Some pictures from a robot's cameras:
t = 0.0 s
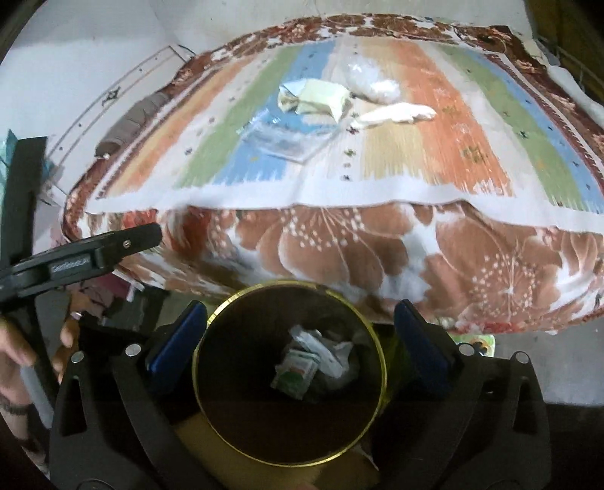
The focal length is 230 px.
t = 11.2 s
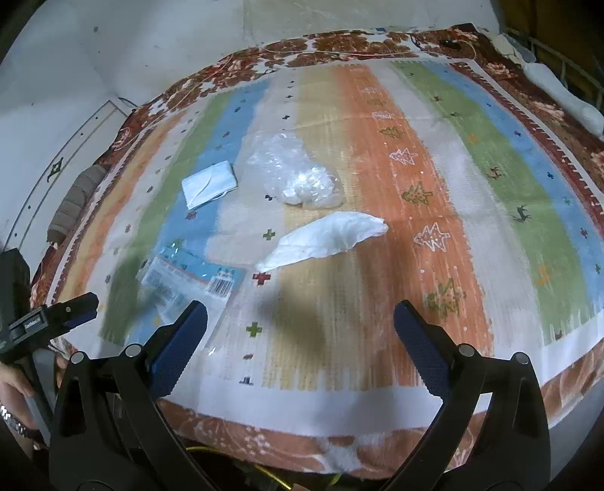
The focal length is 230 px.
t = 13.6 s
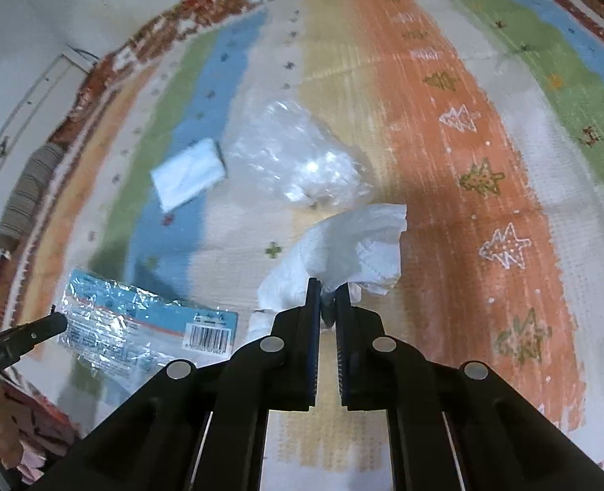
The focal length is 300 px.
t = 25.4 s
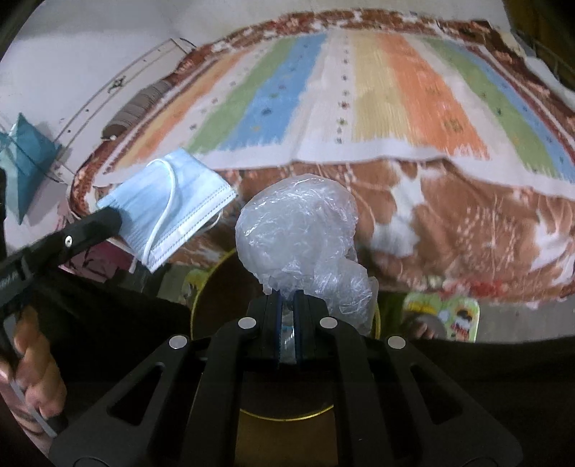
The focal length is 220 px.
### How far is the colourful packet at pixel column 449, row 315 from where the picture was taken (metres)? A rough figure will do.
0.37

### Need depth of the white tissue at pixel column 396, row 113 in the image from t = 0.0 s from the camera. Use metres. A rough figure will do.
0.30

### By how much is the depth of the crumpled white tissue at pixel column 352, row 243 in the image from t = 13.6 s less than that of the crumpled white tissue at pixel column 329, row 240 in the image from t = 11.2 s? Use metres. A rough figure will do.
0.10

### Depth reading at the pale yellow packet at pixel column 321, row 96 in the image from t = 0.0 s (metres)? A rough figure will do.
0.33

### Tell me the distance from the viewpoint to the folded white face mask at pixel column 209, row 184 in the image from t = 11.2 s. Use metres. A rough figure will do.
0.35

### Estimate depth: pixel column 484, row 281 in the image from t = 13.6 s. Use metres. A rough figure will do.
0.18

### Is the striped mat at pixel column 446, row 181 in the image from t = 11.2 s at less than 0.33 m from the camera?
Yes.

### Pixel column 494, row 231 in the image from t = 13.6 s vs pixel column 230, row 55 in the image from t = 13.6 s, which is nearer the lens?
pixel column 494, row 231 in the image from t = 13.6 s

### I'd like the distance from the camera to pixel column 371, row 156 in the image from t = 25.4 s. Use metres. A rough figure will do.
0.24

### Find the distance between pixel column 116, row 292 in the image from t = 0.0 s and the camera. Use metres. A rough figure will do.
0.62

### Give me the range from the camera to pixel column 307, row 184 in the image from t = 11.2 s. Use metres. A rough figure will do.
0.25

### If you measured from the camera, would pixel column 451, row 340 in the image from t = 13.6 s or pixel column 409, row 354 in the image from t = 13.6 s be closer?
pixel column 409, row 354 in the image from t = 13.6 s

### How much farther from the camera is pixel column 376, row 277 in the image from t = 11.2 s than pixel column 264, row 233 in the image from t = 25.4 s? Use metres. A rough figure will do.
0.09

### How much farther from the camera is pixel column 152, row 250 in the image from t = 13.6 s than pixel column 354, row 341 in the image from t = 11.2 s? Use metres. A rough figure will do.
0.13

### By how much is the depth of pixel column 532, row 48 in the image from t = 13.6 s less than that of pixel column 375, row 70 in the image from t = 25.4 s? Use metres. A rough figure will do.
0.14

